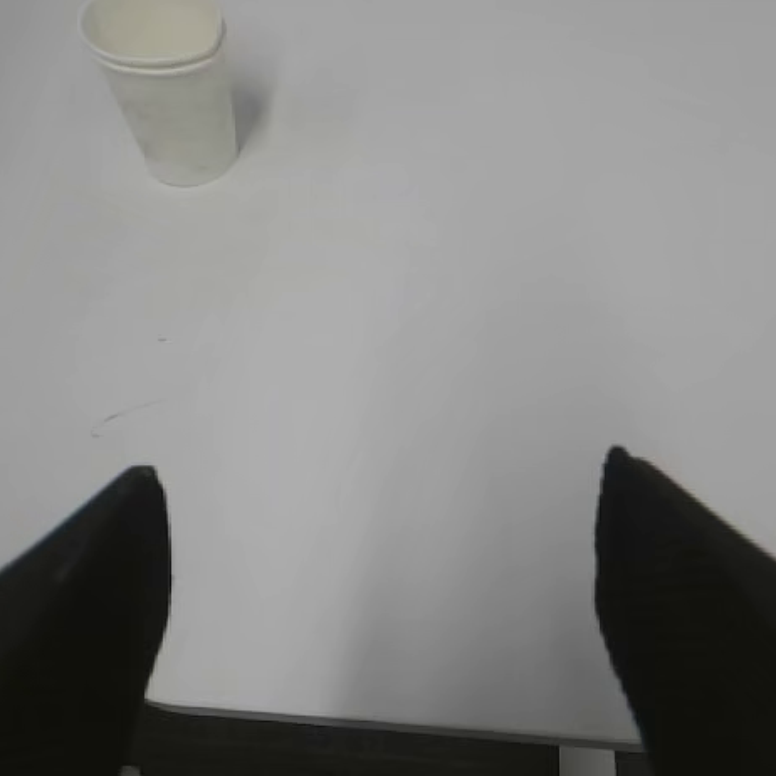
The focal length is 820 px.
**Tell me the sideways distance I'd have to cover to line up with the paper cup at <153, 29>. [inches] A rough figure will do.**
left: 5

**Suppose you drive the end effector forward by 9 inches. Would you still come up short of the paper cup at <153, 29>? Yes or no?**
yes

